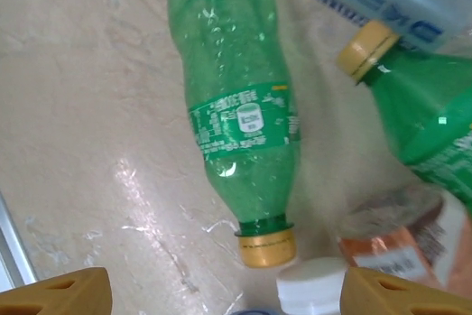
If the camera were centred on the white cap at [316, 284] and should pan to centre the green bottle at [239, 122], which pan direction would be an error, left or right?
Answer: right
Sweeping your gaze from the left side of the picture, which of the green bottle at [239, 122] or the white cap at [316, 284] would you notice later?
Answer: the white cap
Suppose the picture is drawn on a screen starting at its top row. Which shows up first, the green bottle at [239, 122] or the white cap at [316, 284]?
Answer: the green bottle
